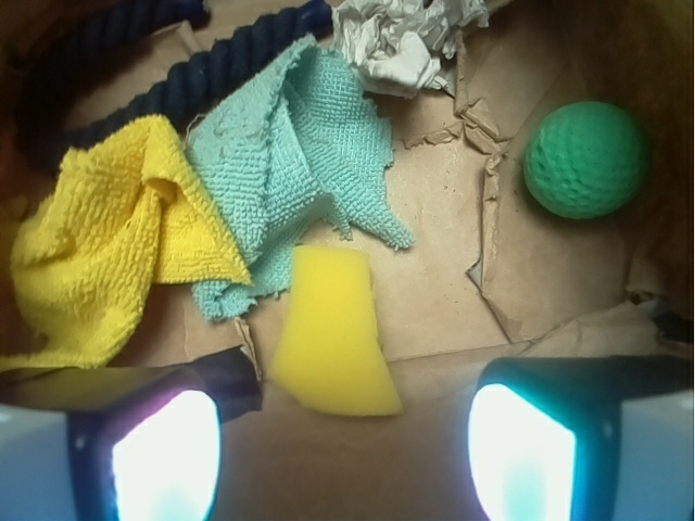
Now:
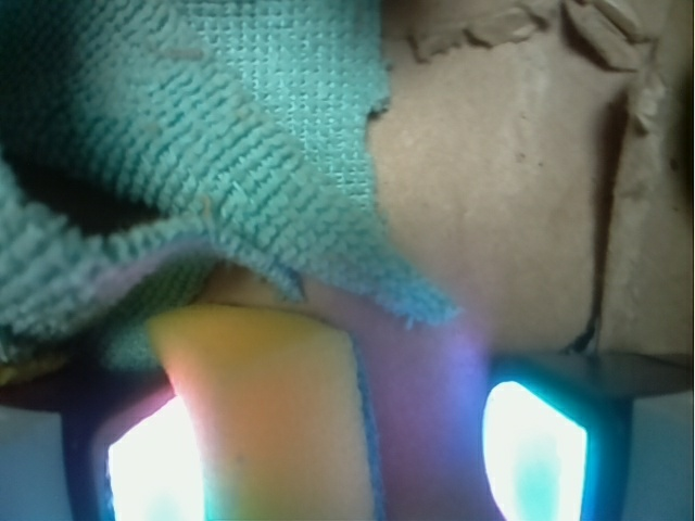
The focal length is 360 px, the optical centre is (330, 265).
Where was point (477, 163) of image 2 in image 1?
[427, 189]
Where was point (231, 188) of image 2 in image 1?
[335, 187]
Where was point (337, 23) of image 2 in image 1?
[375, 133]
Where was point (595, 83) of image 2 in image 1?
[478, 159]
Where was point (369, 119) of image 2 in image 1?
[385, 169]
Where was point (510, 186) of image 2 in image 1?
[441, 199]
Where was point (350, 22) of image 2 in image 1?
[380, 133]
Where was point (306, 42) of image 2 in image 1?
[363, 139]
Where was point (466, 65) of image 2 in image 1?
[424, 151]
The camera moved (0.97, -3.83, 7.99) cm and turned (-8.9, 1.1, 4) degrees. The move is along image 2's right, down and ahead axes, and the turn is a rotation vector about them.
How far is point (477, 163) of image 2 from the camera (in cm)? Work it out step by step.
In image 1: (427, 189)
Lens distortion: small
Without the rotation = (427, 189) rotated by (8.9, -1.1, -4) degrees = (416, 122)
Shift in x = 416 - 477 = -61 px
Pixels from centre = 416 - 330 = 86 px
Depth = (focal length * move right - pixels from centre * move ahead) / shift = (360 * 0.97 - 86 * 7.99) / (-61) = (349.2 - 687.14) / (-61) = -337.94 / (-61) = 5.5 cm
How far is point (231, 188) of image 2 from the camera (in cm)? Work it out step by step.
In image 1: (335, 187)
Lens distortion: small
Without the rotation = (335, 187) rotated by (8.9, -1.1, -4) degrees = (320, 126)
Shift in x = 320 - 231 = 89 px
Pixels from centre = 320 - 330 = -10 px
Depth = (focal length * move right - pixels from centre * move ahead) / shift = (360 * 0.97 - (-10) * 7.99) / 89 = (349.2 - (-79.9)) / 89 = 429.1 / 89 = 4.8 cm
